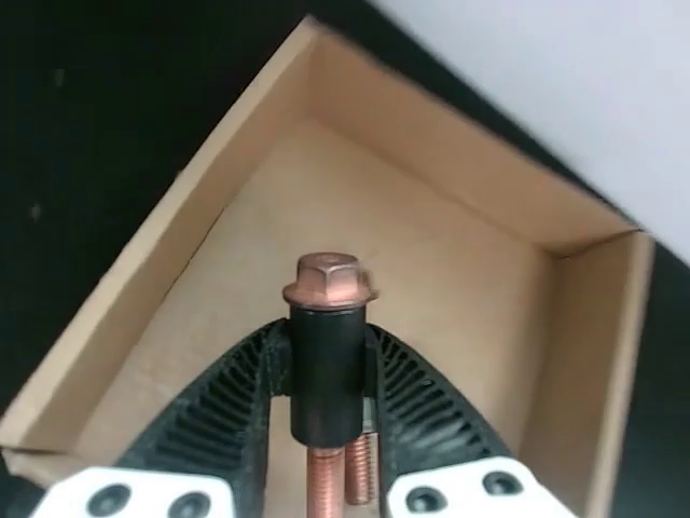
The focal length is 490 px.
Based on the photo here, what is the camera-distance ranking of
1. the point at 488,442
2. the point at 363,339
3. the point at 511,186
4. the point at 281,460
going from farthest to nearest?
the point at 511,186, the point at 281,460, the point at 363,339, the point at 488,442

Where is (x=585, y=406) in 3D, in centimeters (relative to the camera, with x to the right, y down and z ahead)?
(8.8, 5.5, 17.6)

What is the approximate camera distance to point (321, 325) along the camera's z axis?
0.12m

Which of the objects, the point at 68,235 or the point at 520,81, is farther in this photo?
the point at 520,81

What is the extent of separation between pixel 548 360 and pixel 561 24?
137mm

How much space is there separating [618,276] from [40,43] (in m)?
0.25

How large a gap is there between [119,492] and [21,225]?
0.441ft

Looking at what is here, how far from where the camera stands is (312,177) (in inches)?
8.16

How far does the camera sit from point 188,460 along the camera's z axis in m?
0.08

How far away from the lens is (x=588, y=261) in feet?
0.69

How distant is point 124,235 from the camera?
18.3cm

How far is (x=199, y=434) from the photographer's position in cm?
9.0

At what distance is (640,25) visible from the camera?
182mm

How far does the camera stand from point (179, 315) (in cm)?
17.4

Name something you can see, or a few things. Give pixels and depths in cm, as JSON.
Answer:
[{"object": "open cardboard box", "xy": [163, 292], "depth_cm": 16.9}, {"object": "copper bolt", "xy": [329, 283], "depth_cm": 11.9}, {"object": "black sleeve", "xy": [325, 378], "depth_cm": 12.2}]

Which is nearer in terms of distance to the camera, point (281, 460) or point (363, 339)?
point (363, 339)

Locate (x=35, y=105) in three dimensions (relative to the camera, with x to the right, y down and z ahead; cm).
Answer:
(-11.8, -5.7, 19.0)

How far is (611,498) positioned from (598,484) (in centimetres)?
5.9
